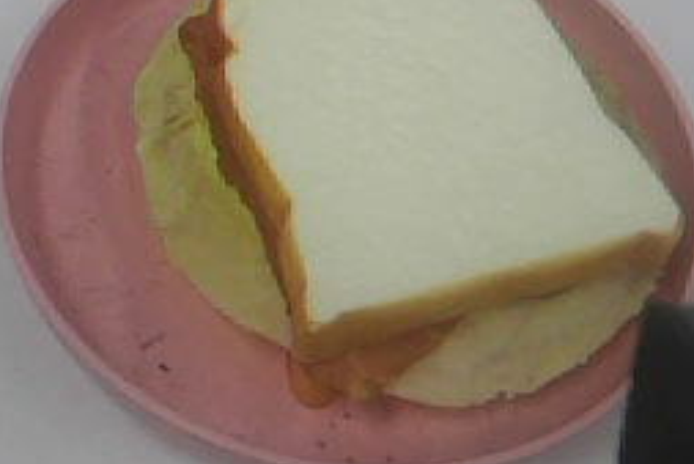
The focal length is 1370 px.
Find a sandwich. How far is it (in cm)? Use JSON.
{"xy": [393, 179], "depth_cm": 36.8}
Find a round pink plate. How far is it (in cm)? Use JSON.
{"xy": [127, 311], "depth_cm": 39.2}
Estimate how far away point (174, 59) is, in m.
0.42
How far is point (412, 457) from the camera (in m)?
0.37
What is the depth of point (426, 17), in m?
0.41
